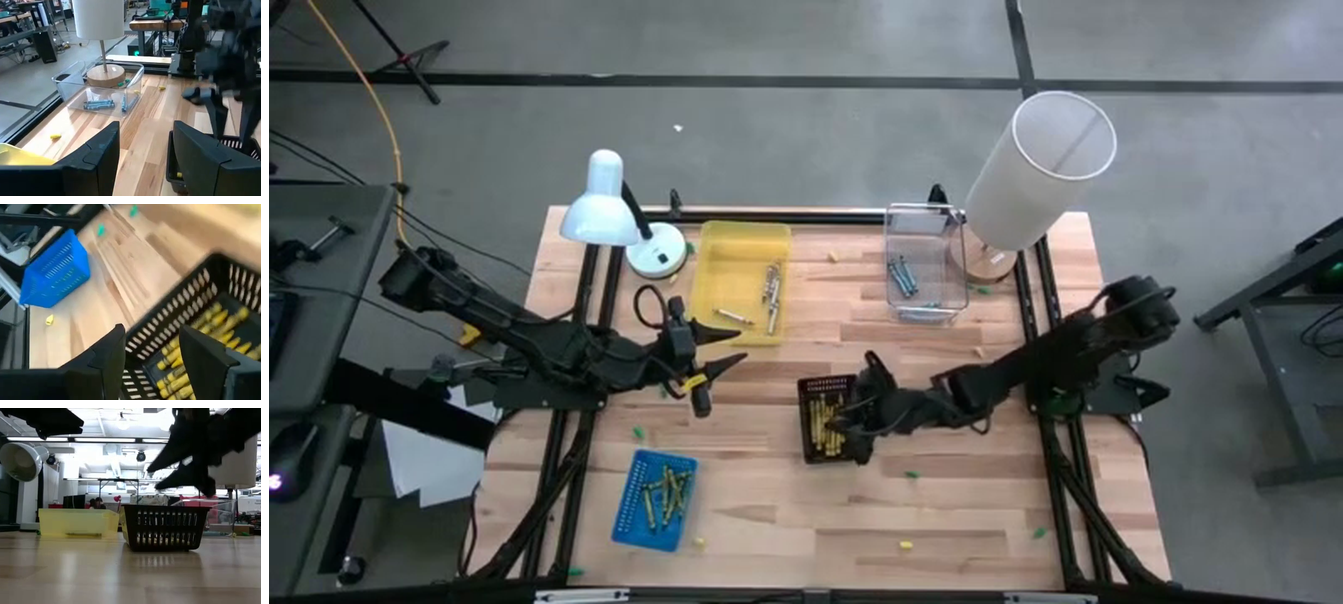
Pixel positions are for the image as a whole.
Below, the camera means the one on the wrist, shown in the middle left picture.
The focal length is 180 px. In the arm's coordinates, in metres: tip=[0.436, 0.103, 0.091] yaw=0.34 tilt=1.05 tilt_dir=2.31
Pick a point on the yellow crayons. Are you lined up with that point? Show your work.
Yellow crayons: pixel (218, 318)
Going straight down, the gripper lands at: (204, 363)
Gap right in the picture ≈ 0.024 m
Gap up in the picture ≈ 0.039 m
Picture right, in the arm's axes = (cos(yaw), sin(yaw)) = (cos(0.34), sin(0.34)) = (0.943, 0.333)
Picture up, in the arm's axes = (-sin(yaw), cos(yaw)) = (-0.333, 0.943)
Move = gap right * picture right + gap up * picture up = 0.024 * (0.943, 0.333) + 0.039 * (-0.333, 0.943) = (0.010, 0.045) m
Goal = tip + move = (0.436, 0.103) + (0.010, 0.045) = (0.446, 0.148) m
Length of the move = sqrt(0.010^2 + 0.045^2) = 0.046 m
Lined up (within 0.02 m)? 0.046 >= 0.02, so no
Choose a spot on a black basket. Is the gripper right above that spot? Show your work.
Black basket: pixel (179, 321)
Going straight down, the gripper lands at: (204, 363)
Gap right in the picture ≈ -0.013 m
Gap up in the picture ≈ 0.042 m
Picture right, in the arm's axes = (cos(yaw), sin(yaw)) = (cos(0.34), sin(0.34)) = (0.943, 0.333)
Picture up, in the arm's axes = (-sin(yaw), cos(yaw)) = (-0.333, 0.943)
Move = gap right * picture right + gap up * picture up = -0.013 * (0.943, 0.333) + 0.042 * (-0.333, 0.943) = (-0.026, 0.035) m
Goal = tip + move = (0.436, 0.103) + (-0.026, 0.035) = (0.410, 0.138) m
Length of the move = sqrt((-0.026)^2 + 0.035^2) = 0.044 m
Lined up (within 0.02 m)? 0.044 >= 0.02, so no
